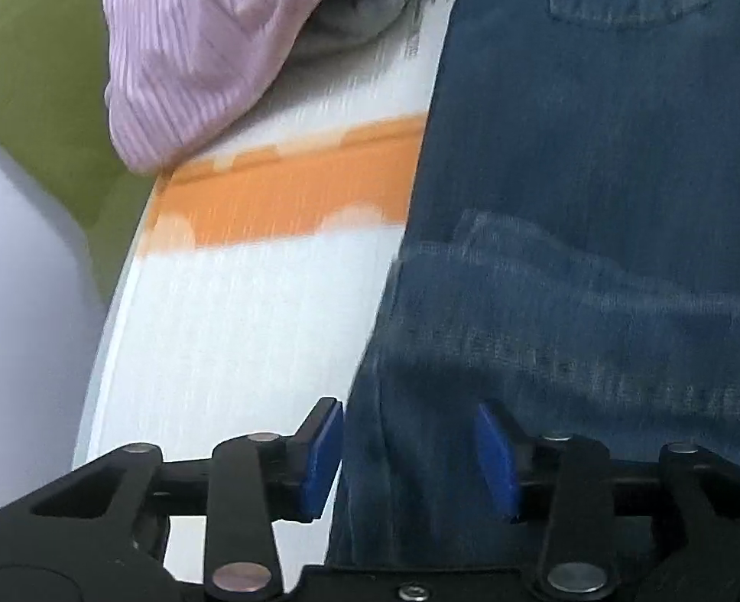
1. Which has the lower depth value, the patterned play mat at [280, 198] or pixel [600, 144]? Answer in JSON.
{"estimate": "pixel [600, 144]"}
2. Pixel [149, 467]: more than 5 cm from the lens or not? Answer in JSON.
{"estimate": true}
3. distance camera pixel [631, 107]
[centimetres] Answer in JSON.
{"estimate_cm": 23.5}
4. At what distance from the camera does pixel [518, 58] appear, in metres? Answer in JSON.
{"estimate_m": 0.272}
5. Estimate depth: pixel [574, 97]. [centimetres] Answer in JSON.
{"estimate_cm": 25.0}
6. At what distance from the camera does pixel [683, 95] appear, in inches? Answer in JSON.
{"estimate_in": 8.7}
